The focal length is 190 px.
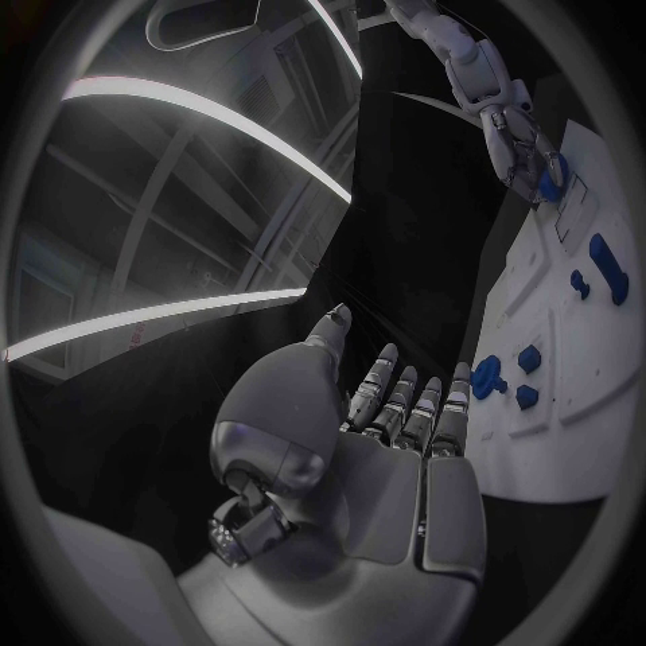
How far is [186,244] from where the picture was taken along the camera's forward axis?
1767 mm

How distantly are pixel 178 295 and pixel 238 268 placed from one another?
36.15 inches

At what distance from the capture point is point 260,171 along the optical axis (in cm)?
186.1

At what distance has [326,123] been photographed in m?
2.12

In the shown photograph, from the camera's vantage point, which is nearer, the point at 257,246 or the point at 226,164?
the point at 226,164

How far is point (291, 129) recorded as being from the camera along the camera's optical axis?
189.8 cm

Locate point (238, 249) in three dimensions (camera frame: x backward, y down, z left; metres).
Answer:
(-2.242, -0.816, 1.179)

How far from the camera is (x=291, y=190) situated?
7.290 ft

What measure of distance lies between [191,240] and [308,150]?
6.112 ft

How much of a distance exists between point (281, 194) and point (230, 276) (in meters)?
1.16

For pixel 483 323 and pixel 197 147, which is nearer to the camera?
pixel 483 323

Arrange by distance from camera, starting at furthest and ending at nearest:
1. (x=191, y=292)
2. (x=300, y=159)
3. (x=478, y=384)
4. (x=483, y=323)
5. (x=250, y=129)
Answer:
(x=191, y=292), (x=300, y=159), (x=250, y=129), (x=483, y=323), (x=478, y=384)

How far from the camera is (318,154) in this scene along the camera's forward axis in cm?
218.6

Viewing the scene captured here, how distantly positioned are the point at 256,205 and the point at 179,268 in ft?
3.93

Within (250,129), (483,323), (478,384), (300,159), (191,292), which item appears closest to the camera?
(478,384)

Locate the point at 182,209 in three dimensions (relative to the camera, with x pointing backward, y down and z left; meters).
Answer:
(-1.530, -1.047, 1.623)

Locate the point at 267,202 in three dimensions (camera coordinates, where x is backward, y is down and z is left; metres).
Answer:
(-2.134, -1.292, 0.768)

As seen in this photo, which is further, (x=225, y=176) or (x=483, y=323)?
(x=225, y=176)

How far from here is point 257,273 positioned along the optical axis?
247.2 centimetres

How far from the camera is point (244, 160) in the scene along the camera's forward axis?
167.4 cm

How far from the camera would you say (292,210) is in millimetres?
2345

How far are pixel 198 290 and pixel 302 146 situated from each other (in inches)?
86.12

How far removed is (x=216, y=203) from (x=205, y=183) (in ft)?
0.80
